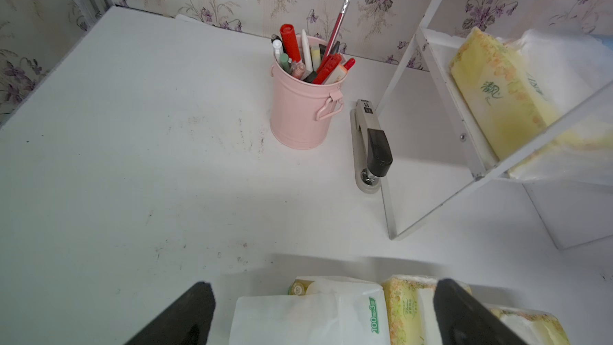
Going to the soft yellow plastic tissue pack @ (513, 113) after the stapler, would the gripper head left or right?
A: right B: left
A
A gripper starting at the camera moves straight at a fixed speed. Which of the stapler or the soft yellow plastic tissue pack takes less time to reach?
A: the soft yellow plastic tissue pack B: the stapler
A
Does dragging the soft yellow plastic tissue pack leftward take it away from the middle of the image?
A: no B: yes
A
